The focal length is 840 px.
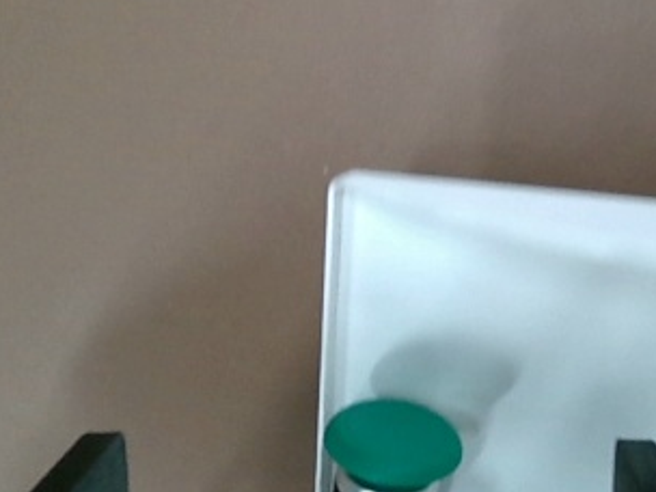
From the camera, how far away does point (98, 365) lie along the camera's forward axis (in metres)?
0.373

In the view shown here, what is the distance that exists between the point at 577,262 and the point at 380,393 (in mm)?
81

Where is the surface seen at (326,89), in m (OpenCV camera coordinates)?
(0.000, -0.059, 0.314)

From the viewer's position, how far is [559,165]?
0.983 feet

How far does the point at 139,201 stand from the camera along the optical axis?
347mm

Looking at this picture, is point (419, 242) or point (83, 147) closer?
point (419, 242)

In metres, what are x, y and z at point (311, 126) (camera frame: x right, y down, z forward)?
(-0.006, -0.046, 0.319)

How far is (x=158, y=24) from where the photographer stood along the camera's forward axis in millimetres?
323

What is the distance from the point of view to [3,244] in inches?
14.48

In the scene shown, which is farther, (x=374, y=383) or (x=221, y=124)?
(x=221, y=124)

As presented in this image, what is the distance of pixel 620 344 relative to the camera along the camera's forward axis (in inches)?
10.48

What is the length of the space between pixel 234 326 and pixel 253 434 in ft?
0.157

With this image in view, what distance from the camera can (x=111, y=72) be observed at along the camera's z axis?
33.3 centimetres

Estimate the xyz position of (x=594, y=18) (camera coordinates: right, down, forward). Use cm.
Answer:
(9.4, -8.0, 28.1)

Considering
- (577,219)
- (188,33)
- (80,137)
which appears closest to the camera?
(577,219)

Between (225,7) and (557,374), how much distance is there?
0.180 metres

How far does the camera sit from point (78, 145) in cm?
34.6

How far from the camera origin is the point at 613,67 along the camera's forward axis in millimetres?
284

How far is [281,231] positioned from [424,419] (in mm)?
101

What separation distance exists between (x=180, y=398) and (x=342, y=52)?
6.36 inches

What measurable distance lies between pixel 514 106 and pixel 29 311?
221 millimetres

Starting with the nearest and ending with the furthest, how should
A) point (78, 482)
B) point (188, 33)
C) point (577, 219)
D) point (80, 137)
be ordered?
point (78, 482)
point (577, 219)
point (188, 33)
point (80, 137)

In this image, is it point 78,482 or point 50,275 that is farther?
point 50,275
